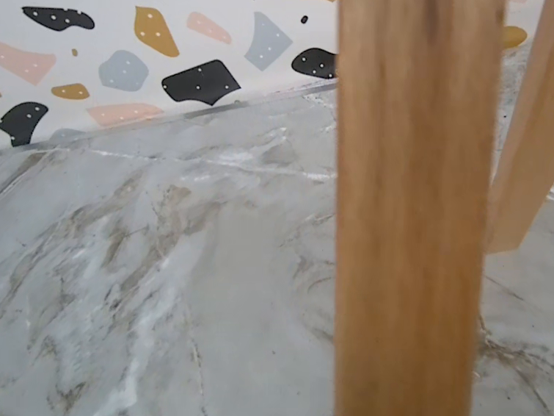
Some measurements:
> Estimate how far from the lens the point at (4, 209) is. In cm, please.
39.5cm.
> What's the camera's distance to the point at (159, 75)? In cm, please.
40.9cm.
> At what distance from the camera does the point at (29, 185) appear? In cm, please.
40.3cm.
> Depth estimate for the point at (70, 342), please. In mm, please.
308mm.
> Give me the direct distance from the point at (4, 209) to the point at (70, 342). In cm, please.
13.2cm.
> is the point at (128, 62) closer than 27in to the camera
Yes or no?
Yes.
